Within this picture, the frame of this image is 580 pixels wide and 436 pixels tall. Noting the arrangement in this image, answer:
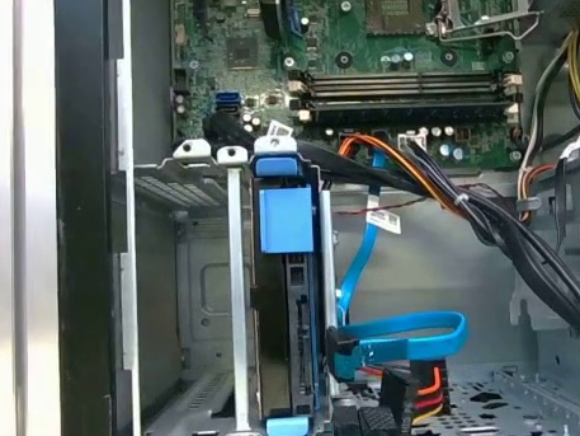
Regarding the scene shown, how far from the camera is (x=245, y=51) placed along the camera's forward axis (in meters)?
0.363

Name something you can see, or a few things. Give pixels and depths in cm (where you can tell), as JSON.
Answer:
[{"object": "blue ribbon cable", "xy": [401, 338]}, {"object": "disk", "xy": [290, 319], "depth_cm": 21.0}]

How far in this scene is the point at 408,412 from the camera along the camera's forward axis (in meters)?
0.168

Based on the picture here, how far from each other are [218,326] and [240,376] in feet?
0.514

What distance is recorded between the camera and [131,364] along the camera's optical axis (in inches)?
7.73

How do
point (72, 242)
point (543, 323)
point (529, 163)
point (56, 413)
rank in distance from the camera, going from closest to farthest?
point (72, 242) < point (543, 323) < point (529, 163) < point (56, 413)

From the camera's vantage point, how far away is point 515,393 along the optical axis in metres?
0.302

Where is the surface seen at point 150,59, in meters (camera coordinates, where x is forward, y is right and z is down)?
(0.309, -0.082, -0.094)

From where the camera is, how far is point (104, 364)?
0.622 ft

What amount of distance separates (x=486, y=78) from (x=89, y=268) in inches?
11.38

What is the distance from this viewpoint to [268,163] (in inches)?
8.11

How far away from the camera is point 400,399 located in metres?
0.169

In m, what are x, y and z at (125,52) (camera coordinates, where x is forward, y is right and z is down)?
(0.208, -0.065, -0.066)

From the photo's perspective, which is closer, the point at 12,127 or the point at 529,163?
the point at 529,163

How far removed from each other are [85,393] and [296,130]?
22.5cm

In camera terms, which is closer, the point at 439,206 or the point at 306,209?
the point at 306,209

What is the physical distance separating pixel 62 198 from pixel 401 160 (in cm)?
18.7

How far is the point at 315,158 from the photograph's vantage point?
286 millimetres
